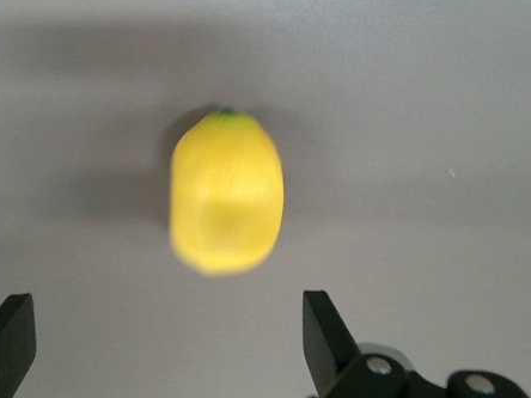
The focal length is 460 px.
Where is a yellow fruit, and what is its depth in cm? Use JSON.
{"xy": [226, 181], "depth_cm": 21.5}
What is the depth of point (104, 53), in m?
0.246
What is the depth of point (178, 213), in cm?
22.7
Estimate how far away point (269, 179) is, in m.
0.224
